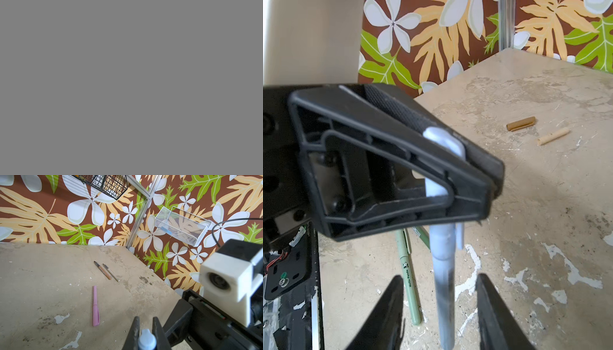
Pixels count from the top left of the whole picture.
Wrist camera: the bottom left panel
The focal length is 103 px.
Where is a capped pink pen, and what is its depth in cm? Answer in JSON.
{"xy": [95, 306], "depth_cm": 30.5}
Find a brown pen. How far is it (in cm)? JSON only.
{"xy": [102, 270], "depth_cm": 45.4}
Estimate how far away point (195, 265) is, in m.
0.638
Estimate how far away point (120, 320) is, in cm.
32.4
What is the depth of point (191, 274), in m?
0.659
